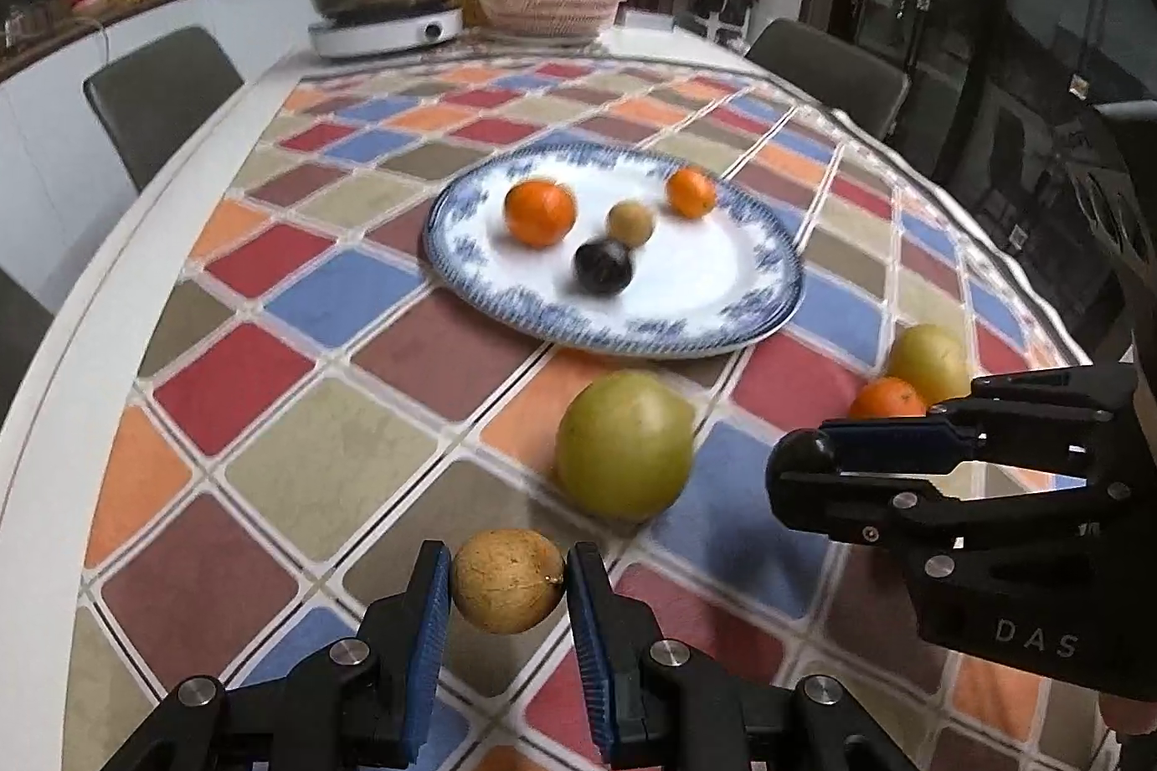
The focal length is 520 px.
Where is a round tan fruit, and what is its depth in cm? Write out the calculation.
Location: (506, 581)
Edges: (507, 529), (507, 634)
Span in the image = 634 - 529 = 105 px
True span ≈ 2.4 cm
Distance from the camera = focal length × true span / span in the image = 520 × 2.4 / 105 = 11.9 cm
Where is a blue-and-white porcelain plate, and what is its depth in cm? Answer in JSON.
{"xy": [716, 282], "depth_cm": 25.7}
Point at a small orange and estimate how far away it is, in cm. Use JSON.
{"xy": [539, 211], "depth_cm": 25.0}
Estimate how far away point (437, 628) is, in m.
0.095
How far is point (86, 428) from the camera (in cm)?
20.4
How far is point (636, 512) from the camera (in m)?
0.162
